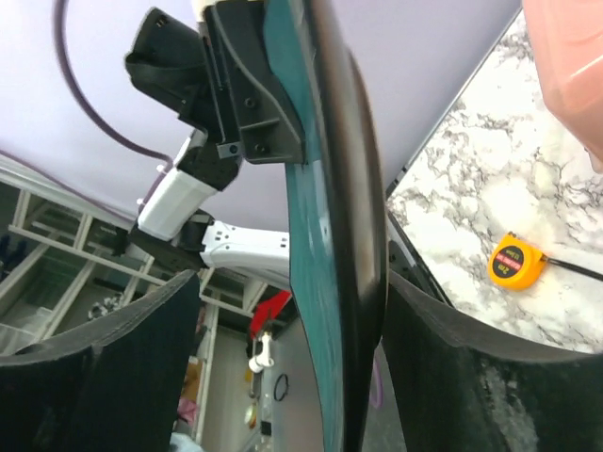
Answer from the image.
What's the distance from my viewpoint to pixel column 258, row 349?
about 102.8 centimetres
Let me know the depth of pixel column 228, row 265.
about 57.0 centimetres
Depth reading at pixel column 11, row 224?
about 234.0 centimetres
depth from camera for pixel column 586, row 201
about 38.6 centimetres
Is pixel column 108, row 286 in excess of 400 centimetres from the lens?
no
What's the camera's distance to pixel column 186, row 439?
about 180.6 centimetres
